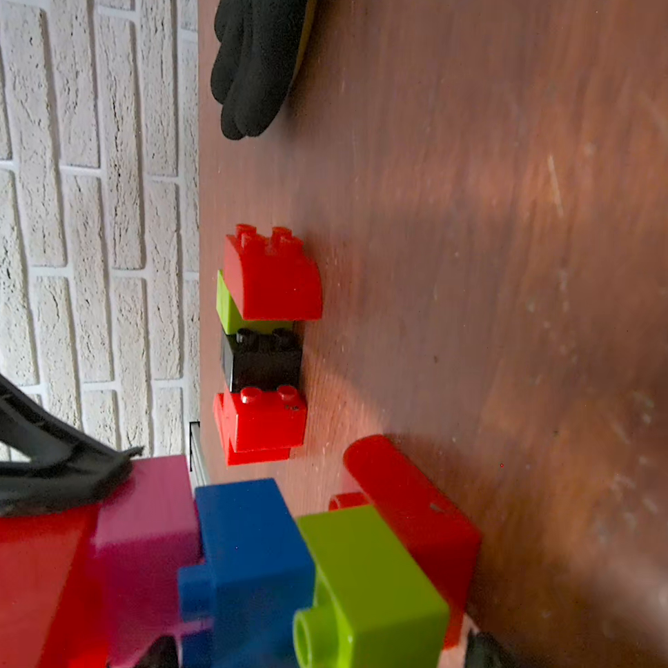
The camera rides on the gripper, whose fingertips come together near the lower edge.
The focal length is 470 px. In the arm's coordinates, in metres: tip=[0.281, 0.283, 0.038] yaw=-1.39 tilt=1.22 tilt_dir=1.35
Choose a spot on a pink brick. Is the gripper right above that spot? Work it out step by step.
Pink brick: pixel (149, 538)
Going straight down, the gripper lands at: (329, 662)
Gap right in the picture ≈ -0.017 m
Gap up in the picture ≈ 0.023 m
Picture right, in the arm's axes = (cos(yaw), sin(yaw)) = (cos(-1.39), sin(-1.39)) = (0.180, -0.984)
Picture up, in the arm's axes = (-sin(yaw), cos(yaw)) = (0.984, 0.180)
Move = gap right × picture right + gap up × picture up = -0.017 × (0.180, -0.984) + 0.023 × (0.984, 0.180) = (0.020, 0.021) m
Goal = tip + move = (0.281, 0.283) + (0.020, 0.021) = (0.301, 0.304) m
Length of the move = √(0.020² + 0.021²) = 0.029 m
Lined up (within 0.02 m)? 0.029 ≥ 0.02, so no
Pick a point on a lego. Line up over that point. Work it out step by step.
Lego: pixel (250, 584)
Going straight down, the gripper lands at: (329, 662)
Gap right in the picture ≈ 0.003 m
Gap up in the picture ≈ 0.020 m
Picture right, in the arm's axes = (cos(yaw), sin(yaw)) = (cos(-1.39), sin(-1.39)) = (0.180, -0.984)
Picture up, in the arm's axes = (-sin(yaw), cos(yaw)) = (0.984, 0.180)
Move = gap right × picture right + gap up × picture up = 0.003 × (0.180, -0.984) + 0.020 × (0.984, 0.180) = (0.020, 0.001) m
Goal = tip + move = (0.281, 0.283) + (0.020, 0.001) = (0.301, 0.284) m
Length of the move = √(0.020² + 0.001²) = 0.02002 m
Lined up before moving (within 0.02 m)? 0.02002 ≥ 0.02, so no
